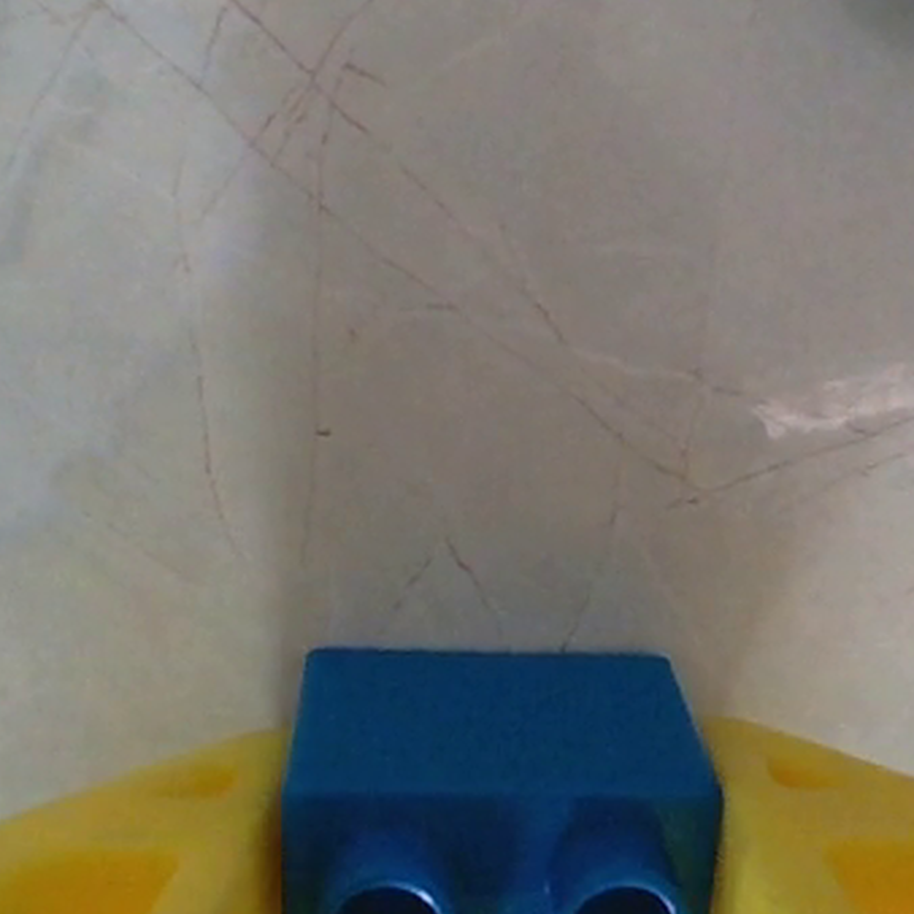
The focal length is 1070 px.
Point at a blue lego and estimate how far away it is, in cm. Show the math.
Location: (493, 796)
Endpoints: (282, 836), (717, 836)
Size in the image = 717 - 282 = 435 px
Actual size ≈ 3.1 cm
Distance from the camera = focal length · actual size / size in the image = 1070 · 3.1 / 435 = 7.6 cm
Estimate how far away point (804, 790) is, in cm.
7.6
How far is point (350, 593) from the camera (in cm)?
8.9
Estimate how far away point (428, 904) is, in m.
0.073
